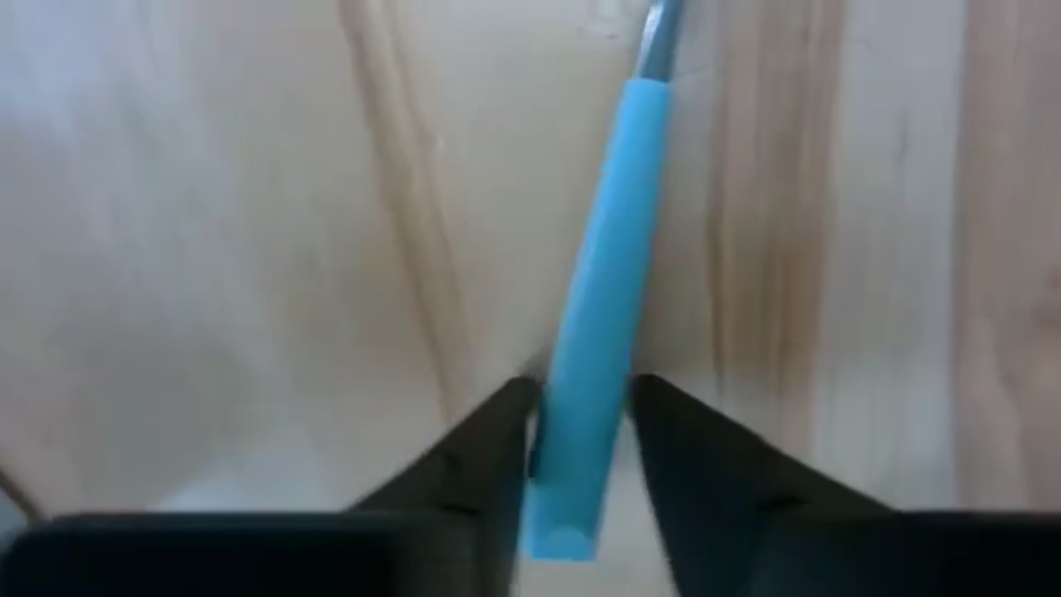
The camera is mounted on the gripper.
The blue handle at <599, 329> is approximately 1.2 cm in width.
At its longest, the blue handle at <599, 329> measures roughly 8.1 cm.
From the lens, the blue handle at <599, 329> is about 9.0 cm away.
